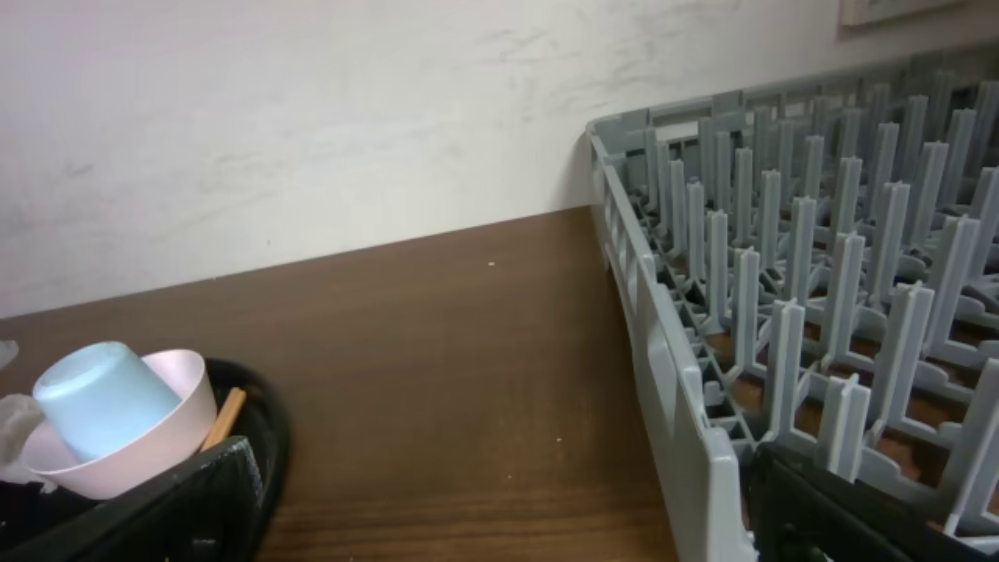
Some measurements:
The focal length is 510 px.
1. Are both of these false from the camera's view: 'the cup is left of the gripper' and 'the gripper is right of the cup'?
no
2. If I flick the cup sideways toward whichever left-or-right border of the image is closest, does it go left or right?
left
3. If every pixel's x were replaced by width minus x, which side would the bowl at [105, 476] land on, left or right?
right
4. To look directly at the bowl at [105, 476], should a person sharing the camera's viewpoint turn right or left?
left
